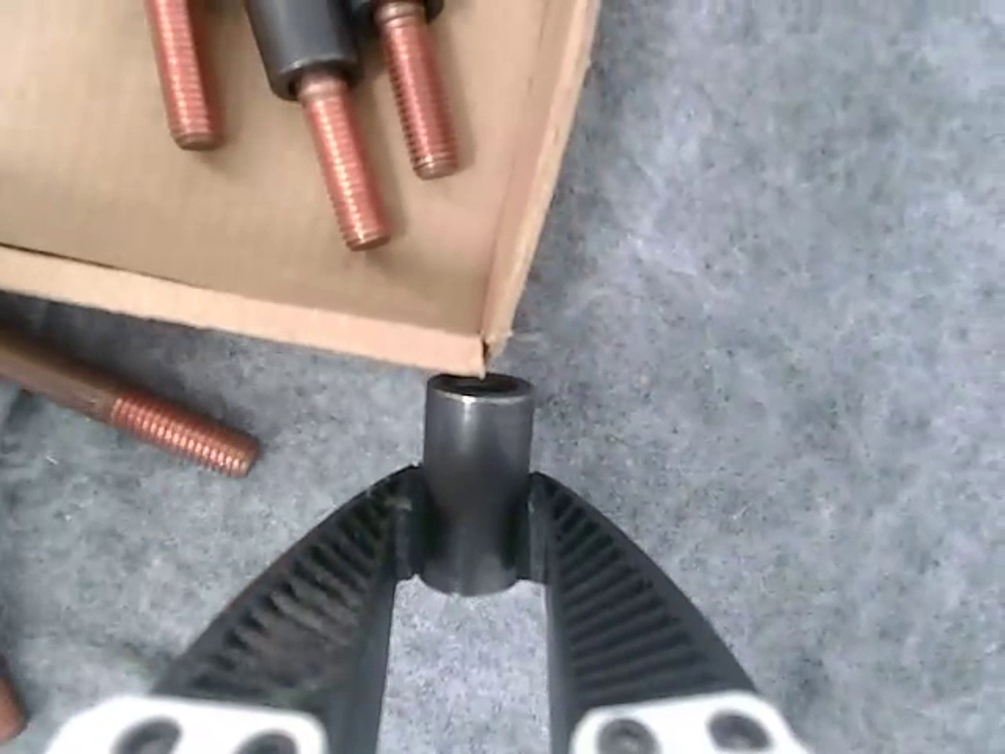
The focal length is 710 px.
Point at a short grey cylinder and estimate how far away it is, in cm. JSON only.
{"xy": [479, 420], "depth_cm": 11.4}
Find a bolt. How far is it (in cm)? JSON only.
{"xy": [193, 118], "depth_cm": 14.1}
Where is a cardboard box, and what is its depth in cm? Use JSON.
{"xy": [127, 223], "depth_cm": 14.9}
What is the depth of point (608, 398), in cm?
15.8
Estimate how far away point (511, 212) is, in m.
0.140
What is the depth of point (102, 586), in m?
0.153
